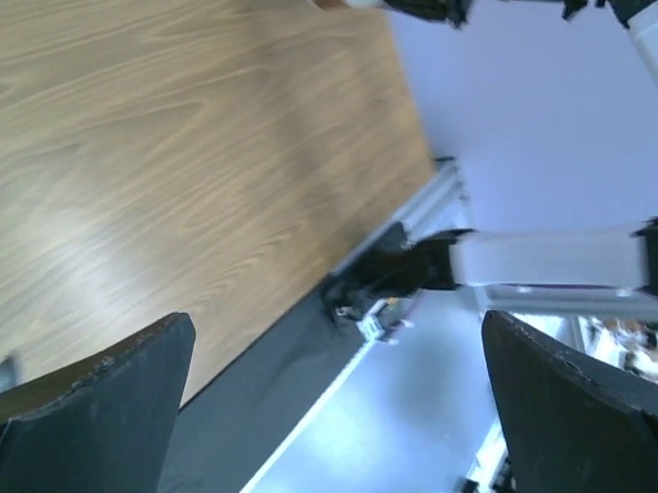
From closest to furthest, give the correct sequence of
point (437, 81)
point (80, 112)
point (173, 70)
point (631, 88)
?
point (80, 112) < point (173, 70) < point (631, 88) < point (437, 81)

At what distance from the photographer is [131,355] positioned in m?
0.110

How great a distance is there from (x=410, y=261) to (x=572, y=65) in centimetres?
38.0

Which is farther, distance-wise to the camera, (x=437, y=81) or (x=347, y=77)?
(x=437, y=81)

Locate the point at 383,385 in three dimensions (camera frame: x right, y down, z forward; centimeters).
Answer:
(7.8, 20.0, 71.6)

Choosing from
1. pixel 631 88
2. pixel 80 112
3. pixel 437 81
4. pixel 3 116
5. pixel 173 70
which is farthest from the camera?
pixel 437 81

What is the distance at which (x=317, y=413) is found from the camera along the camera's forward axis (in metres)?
0.614

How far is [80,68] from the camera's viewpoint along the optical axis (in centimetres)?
42.9

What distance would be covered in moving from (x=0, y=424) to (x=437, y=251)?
542 mm

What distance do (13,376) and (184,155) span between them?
0.264m

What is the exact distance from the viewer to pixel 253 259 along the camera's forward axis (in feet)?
1.820

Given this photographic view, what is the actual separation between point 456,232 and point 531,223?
0.334 metres

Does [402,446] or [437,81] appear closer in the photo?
[402,446]

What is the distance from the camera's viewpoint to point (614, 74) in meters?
0.682

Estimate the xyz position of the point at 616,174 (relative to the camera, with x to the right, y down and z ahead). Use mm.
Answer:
(435, -109, 750)

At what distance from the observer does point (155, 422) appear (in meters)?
0.121

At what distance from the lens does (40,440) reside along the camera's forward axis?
0.077 meters

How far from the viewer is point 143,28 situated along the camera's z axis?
1.548ft

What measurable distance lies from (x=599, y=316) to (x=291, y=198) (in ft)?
1.650

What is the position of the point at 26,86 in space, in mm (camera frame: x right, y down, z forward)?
(-235, -124, 397)

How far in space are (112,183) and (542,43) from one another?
61.0 centimetres

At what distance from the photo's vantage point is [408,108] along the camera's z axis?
0.799 m
